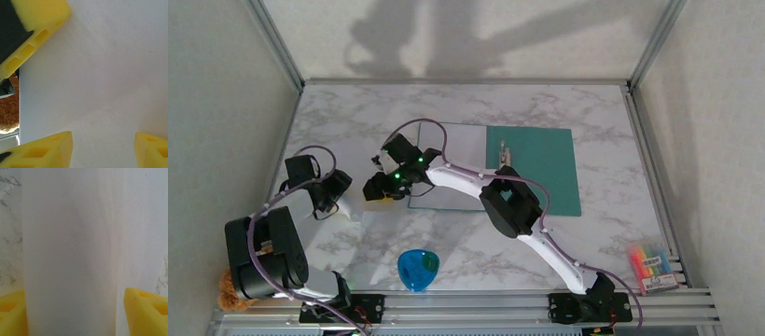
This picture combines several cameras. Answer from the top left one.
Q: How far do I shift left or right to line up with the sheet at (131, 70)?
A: right 19 millimetres
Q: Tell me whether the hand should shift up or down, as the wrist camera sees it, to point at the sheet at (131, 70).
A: up
